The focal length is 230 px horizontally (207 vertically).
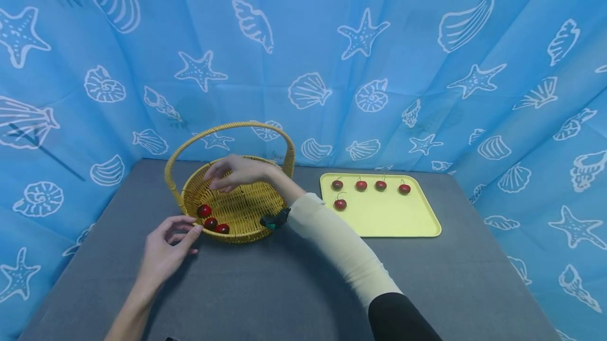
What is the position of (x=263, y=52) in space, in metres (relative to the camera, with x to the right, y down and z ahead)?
(-0.071, -0.252, 0.437)

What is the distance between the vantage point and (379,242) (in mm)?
561

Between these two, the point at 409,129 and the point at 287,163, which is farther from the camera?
the point at 409,129

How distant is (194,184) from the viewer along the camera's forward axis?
0.568m

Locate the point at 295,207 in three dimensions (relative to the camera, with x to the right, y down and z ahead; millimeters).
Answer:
(-7, 75, 399)

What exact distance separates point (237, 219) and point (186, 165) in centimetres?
31.1

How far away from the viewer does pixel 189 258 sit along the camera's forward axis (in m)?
0.491

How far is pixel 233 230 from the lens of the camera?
0.534 metres

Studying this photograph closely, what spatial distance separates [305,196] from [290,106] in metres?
0.268

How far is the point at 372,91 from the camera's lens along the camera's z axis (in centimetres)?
51.1

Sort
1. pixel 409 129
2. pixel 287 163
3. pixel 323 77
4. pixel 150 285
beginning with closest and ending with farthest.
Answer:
pixel 150 285
pixel 323 77
pixel 287 163
pixel 409 129

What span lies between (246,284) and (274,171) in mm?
274

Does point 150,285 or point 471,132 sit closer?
point 150,285

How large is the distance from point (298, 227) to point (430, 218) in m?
0.396

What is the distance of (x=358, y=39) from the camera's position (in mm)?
410

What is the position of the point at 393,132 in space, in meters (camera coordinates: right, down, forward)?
(0.254, -0.112, 0.608)

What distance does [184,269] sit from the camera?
1.571ft

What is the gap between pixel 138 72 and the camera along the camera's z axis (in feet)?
1.553

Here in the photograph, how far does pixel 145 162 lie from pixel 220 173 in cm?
33.5

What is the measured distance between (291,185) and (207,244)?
0.272 metres

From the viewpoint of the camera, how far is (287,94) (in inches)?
20.13

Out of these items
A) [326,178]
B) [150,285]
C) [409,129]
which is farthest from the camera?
[326,178]
